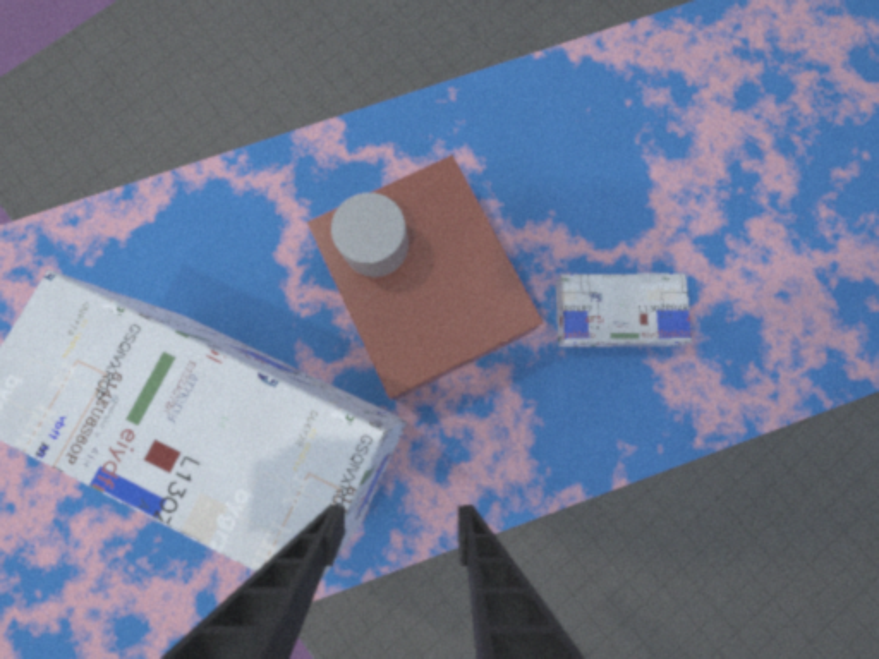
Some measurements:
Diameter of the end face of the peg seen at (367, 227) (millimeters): 31
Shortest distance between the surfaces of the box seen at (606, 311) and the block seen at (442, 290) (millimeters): 14
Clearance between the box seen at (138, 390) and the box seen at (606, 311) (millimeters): 87
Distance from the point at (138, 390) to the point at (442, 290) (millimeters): 124
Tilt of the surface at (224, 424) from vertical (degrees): 90
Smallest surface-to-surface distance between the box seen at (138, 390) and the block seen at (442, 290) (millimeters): 7
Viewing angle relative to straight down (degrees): 9
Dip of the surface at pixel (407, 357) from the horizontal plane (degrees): 0
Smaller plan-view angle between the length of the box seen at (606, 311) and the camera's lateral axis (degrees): 0
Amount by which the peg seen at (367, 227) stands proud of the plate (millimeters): 22
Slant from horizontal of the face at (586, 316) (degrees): 0
